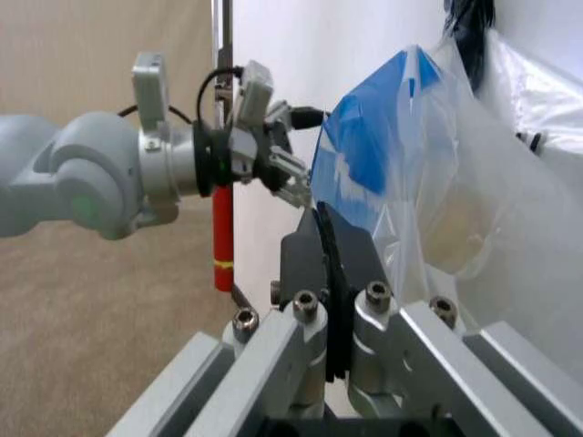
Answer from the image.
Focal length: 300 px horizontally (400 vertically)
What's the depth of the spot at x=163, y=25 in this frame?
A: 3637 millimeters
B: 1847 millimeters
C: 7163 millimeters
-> B
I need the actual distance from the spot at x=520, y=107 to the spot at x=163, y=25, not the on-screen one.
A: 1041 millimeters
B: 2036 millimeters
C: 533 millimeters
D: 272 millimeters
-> B
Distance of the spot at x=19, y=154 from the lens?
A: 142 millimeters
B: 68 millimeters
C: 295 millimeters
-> C
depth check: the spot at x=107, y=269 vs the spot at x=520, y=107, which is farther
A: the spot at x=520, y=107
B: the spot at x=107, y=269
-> B
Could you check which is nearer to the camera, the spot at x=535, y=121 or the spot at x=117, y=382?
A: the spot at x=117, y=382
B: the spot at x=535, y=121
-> B
